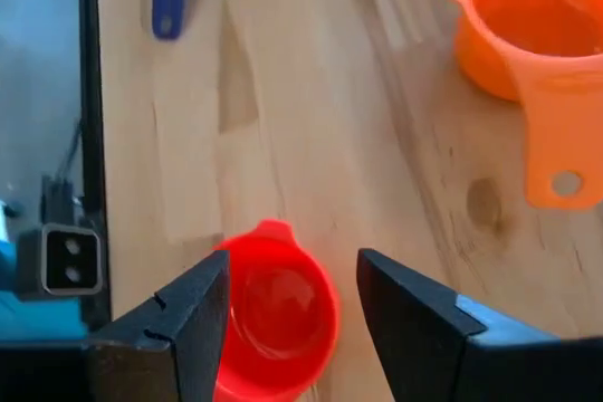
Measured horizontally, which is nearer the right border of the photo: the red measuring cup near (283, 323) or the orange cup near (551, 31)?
the orange cup
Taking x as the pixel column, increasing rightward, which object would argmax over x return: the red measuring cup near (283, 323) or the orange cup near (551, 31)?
the orange cup
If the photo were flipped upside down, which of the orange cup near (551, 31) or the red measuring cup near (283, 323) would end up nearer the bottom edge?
the orange cup
